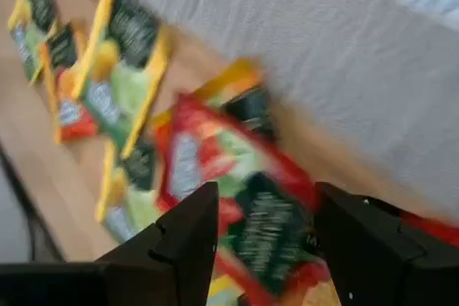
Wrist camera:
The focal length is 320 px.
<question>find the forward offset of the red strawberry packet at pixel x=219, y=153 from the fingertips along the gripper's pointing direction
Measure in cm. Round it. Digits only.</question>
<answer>2</answer>
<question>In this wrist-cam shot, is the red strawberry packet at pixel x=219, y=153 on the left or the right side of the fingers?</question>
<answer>left</answer>
